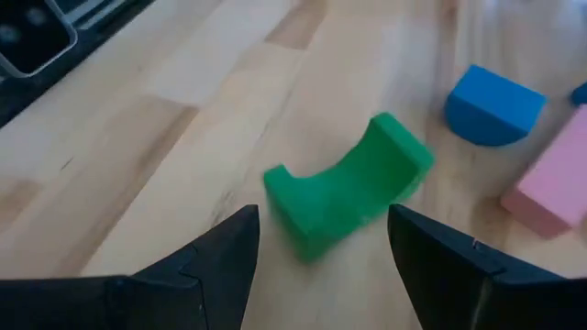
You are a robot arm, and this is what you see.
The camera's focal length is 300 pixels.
Question: Which way, left or right, would the green wooden arch block at pixel 331,202 travel in the picture if someone kicked it straight away from the blue block at pixel 492,108?
Answer: left

Question: To crop this photo so the green wooden arch block at pixel 331,202 is cut out but the blue block at pixel 492,108 stays in, which side should be trimmed: left or right?
Answer: left

